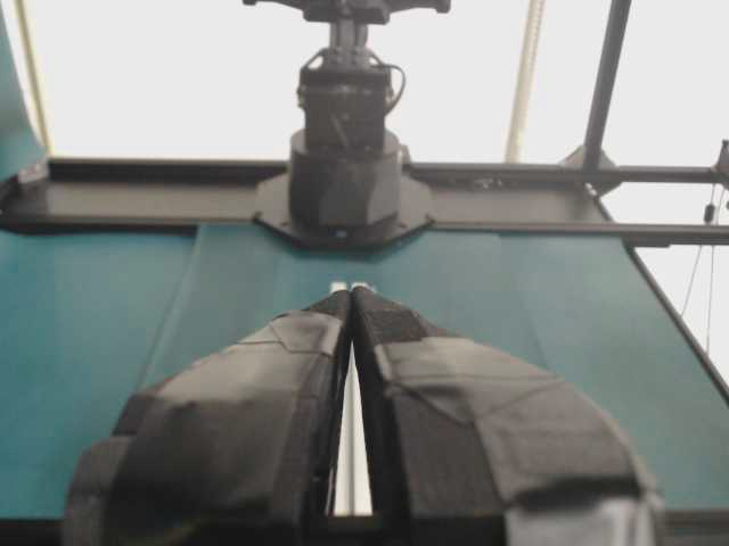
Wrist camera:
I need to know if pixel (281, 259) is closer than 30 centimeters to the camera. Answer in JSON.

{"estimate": false}

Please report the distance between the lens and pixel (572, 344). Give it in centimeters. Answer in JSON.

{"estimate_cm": 56.6}

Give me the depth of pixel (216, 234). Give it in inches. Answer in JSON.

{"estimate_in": 26.6}

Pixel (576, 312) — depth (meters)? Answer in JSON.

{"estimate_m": 0.606}

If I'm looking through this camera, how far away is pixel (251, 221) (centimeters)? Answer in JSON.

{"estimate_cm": 69.8}

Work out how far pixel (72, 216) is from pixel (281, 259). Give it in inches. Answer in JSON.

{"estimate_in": 8.8}

